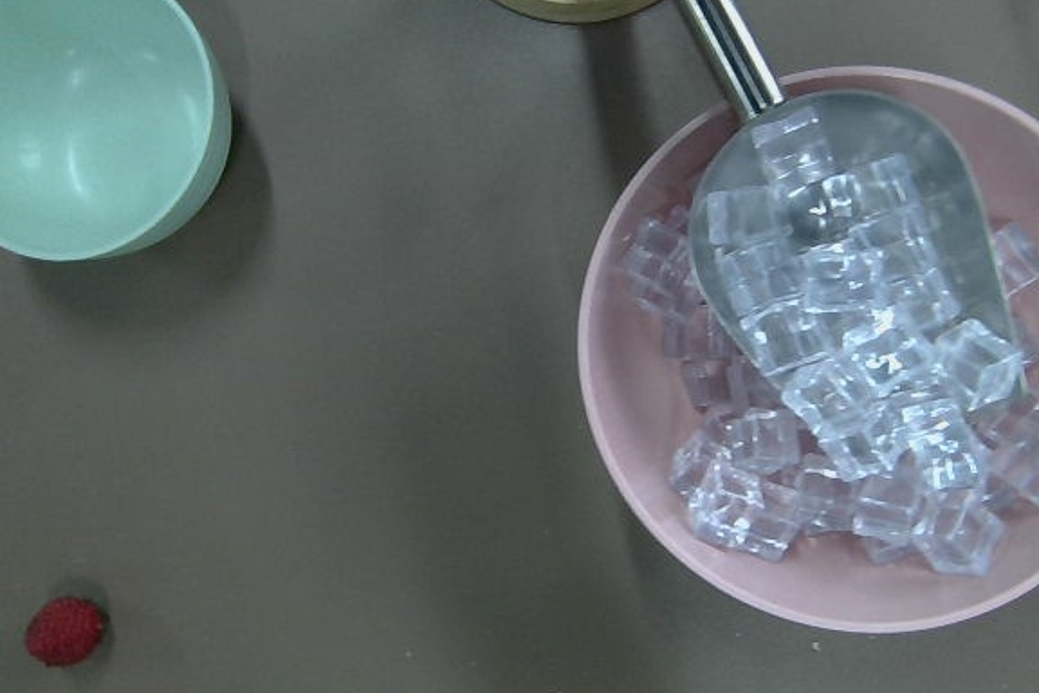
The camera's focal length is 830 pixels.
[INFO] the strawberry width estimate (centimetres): 3
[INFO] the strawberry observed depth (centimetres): 38
